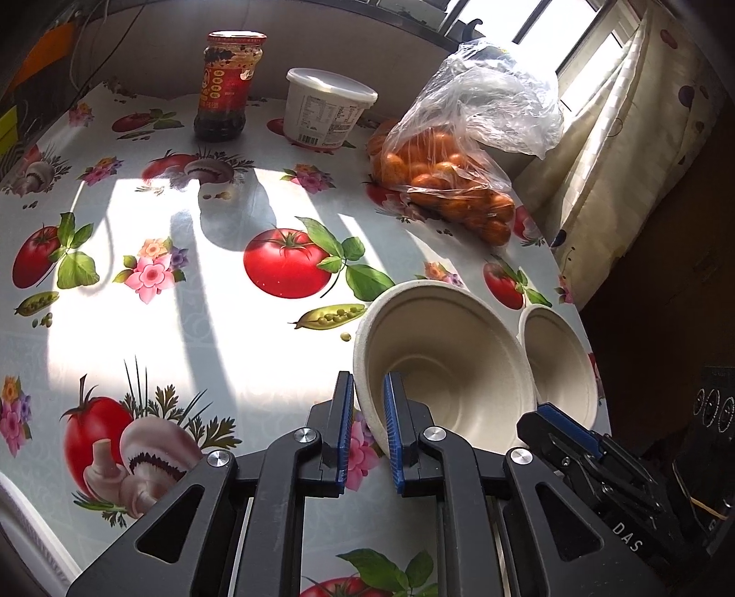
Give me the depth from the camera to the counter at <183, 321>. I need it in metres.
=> 0.153
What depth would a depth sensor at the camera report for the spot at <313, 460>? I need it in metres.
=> 0.074
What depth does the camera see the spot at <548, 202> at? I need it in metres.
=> 0.548
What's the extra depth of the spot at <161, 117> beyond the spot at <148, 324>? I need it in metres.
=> 0.110
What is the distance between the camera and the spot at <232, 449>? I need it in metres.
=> 0.129
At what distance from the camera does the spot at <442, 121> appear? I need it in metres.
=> 0.267
